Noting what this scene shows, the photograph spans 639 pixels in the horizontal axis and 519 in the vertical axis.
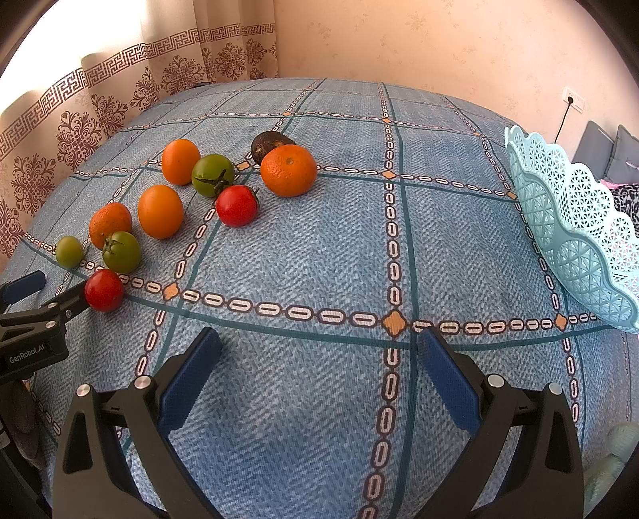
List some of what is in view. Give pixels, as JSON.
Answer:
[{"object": "basket", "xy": [574, 223]}]

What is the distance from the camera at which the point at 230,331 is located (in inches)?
4.48

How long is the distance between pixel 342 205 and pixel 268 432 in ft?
0.469

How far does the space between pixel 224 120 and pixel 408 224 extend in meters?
0.266

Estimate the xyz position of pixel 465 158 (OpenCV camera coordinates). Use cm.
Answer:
(15.9, -11.0, 21.0)

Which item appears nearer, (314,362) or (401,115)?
(314,362)

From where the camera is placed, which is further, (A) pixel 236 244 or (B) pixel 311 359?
(A) pixel 236 244

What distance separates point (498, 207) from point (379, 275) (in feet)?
0.445

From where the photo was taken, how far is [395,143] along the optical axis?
0.217 metres

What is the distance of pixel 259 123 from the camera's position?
25.9 cm

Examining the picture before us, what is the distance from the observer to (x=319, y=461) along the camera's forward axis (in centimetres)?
7.7

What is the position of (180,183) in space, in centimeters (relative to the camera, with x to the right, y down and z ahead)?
(-11.8, -6.8, 18.2)

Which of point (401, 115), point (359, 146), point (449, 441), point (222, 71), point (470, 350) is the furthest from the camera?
point (222, 71)

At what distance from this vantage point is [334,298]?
0.407ft

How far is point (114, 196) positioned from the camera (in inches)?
7.13

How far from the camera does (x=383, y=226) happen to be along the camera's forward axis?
0.153 metres

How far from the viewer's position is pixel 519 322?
0.105 meters

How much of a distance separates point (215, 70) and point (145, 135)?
549 mm
